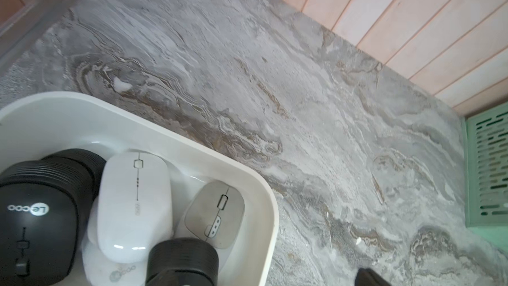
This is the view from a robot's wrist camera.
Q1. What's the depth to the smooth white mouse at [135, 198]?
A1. 178 millimeters

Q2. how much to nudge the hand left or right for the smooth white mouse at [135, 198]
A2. left 122 millimeters

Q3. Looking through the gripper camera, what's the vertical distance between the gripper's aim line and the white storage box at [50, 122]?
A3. up 41 millimeters

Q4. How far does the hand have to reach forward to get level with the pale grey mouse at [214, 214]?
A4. 103 millimeters

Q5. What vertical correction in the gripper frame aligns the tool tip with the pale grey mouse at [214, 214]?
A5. down 49 millimeters

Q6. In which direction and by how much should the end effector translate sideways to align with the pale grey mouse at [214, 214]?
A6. left 56 millimeters

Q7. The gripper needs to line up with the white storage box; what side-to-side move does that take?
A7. left 213 millimeters

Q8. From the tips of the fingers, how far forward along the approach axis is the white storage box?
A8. 125 millimeters

